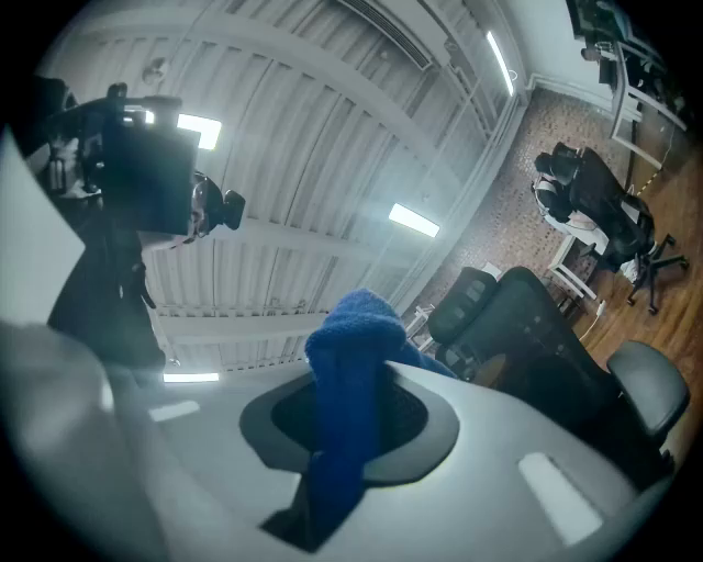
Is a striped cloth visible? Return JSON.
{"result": false}
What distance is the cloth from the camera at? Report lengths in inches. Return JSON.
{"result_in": 3.3}
